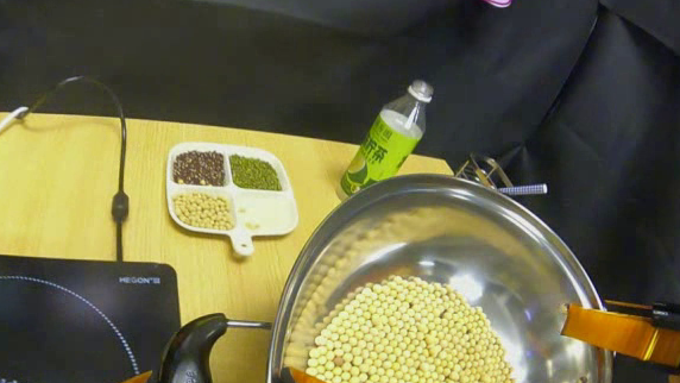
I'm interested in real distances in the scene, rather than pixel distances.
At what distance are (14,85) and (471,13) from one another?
0.837 metres

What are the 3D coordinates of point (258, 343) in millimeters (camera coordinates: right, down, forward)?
(-67, 156, 313)

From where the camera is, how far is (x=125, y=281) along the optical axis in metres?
0.262

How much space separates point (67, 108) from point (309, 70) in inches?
16.88

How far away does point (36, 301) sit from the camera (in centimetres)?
20.8

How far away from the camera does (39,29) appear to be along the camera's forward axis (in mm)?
382

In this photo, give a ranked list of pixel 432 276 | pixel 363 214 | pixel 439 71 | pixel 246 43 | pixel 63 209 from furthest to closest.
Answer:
pixel 439 71 > pixel 246 43 > pixel 63 209 > pixel 432 276 > pixel 363 214

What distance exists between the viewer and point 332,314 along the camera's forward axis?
21.6 cm

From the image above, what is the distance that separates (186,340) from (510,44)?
0.864m

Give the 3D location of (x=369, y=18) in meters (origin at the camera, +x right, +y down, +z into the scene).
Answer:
(0.071, -0.342, 0.612)

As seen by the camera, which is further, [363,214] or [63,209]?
[63,209]

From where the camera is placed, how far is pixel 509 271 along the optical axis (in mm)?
271

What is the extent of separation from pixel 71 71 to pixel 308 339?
1.880 feet

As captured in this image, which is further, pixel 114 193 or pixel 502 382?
pixel 114 193

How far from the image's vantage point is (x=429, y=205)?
25.0cm

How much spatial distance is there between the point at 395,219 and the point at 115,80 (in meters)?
0.526

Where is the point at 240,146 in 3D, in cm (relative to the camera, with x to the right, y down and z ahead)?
(-14.3, -7.5, 53.9)

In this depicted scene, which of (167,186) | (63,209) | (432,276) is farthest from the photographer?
(167,186)

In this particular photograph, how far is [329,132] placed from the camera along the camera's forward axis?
2.562 feet

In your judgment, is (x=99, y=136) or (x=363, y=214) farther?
(x=99, y=136)

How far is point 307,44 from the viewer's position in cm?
61.5

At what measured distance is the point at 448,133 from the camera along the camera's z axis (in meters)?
0.880

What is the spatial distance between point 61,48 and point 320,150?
1.535 ft
